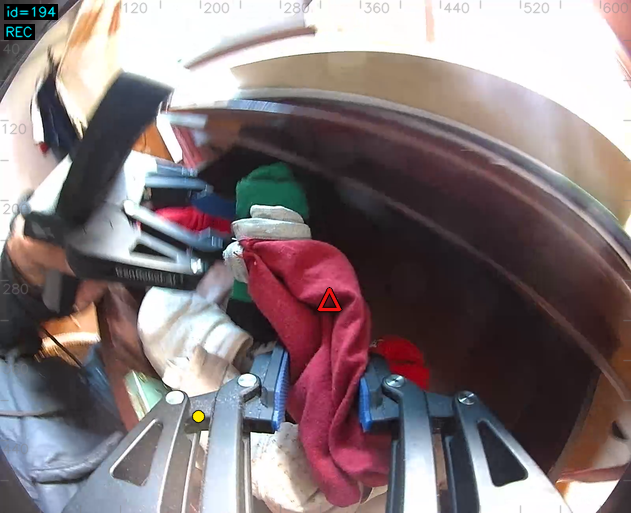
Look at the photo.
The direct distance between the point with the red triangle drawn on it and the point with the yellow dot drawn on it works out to 78 millimeters.
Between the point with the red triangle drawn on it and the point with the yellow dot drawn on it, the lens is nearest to the point with the yellow dot drawn on it.
